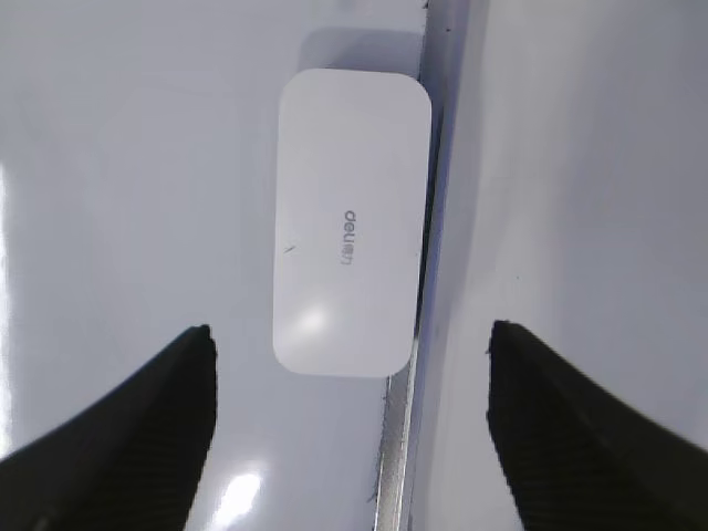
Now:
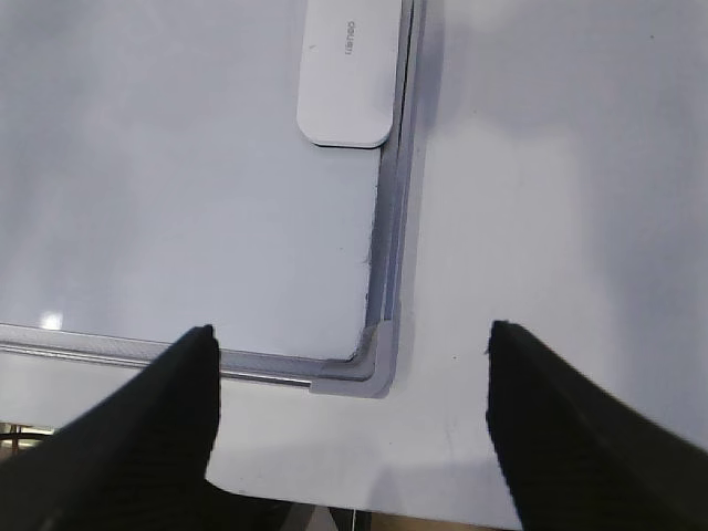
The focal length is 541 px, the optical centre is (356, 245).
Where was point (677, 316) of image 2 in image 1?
out of view
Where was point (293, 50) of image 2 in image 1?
[256, 198]
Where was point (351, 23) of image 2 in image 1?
[349, 215]
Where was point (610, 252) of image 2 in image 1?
hidden
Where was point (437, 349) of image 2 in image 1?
out of view
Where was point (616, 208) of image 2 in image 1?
[688, 411]
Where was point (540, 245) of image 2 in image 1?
hidden
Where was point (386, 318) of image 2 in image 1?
out of view
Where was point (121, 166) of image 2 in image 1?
[25, 375]
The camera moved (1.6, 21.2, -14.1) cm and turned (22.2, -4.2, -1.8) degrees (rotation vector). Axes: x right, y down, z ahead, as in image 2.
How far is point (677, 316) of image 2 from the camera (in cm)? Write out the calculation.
Same point in image 1: out of view, so can't triangulate
Estimated depth ≈ 34.0 cm
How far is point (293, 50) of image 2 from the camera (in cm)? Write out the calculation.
Same point in image 1: (256, 198)
Lens distortion: small
Without the rotation = (256, 198) rotated by (-22.2, 4.2, 1.8) degrees = (292, 410)
Disparity in y = 410 − 50 = 360 px
Pixels from centre = 410 − 245 = 165 px
Depth = (focal length × move down − pixels from centre × move ahead) ÷ disparity = (541 × 21.2 − 165 × (-14.1)) ÷ 360 = (11469.2 − (-2326.5)) ÷ 360 = 13795.7 ÷ 360 = 38.3 cm
